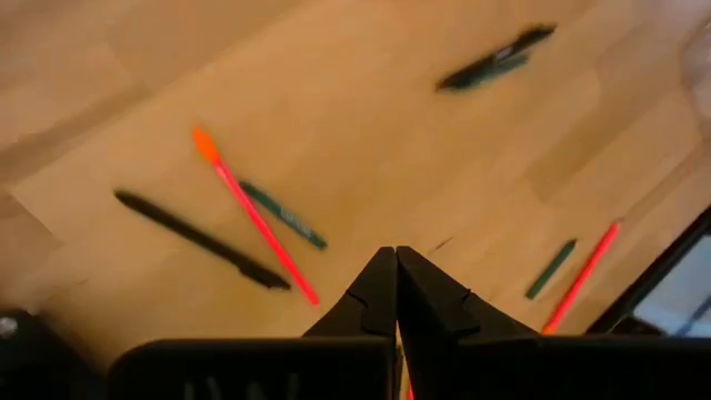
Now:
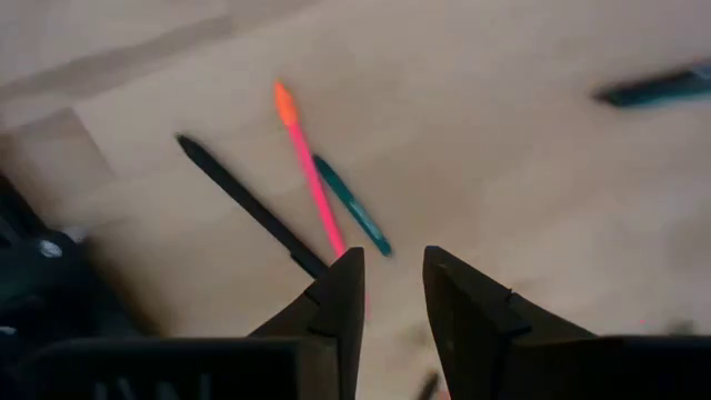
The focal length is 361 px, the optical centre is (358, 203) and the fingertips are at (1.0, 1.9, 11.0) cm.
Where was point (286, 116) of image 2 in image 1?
[208, 153]
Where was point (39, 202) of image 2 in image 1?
out of view
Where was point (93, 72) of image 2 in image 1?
[21, 158]
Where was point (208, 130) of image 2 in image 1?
[140, 181]
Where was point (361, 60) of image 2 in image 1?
[260, 96]
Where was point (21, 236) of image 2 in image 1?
out of view
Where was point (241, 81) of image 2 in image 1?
[163, 133]
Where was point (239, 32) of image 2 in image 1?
[153, 94]
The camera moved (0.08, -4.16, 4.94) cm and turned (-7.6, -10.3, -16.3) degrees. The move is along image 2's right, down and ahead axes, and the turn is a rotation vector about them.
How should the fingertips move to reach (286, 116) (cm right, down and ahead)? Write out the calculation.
Same point in image 1: (208, 153)
Lens distortion: small
Corrected for the turn = (208, 153) rotated by (7.6, 10.3, 16.3) degrees = (301, 77)
Disparity in y = 77 - 116 = -39 px
Pixels from centre = 77 - 203 = -126 px
Depth = (focal length * move down - pixels from centre * move ahead) / disparity = (361 * (-4.16) - (-126) * 4.94) / (-39) = (-1501.76 - (-622.44)) / (-39) = -879.32 / (-39) = 22.5 cm
Right of the camera = (x - centre x) * depth / focal length = (286 - 358) * 22.5 / 361 = -4.5 cm
Down from the camera = (y - centre y) * depth / focal length = (116 - 203) * 22.5 / 361 = -5.4 cm
From the fingertips = (right, down, depth) - fingertips = (-4.5, -5.4, 22.5) - (1.0, 1.9, 11.0) = (-5.5, -7.3, 11.5) cm
Between the fingers? no
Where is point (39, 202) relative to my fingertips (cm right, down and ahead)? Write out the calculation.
Same point in image 1: out of view, so can't triangulate
Estimated depth ~ 22.6 cm
Right of the camera ~ -20.3 cm
Down from the camera ~ -0.1 cm
From the fingertips = (right, down, depth) - fingertips = (-20.3, -0.1, 22.6) - (1.0, 1.9, 11.0) = (-21.3, -2.0, 11.6) cm
Between the fingers? no
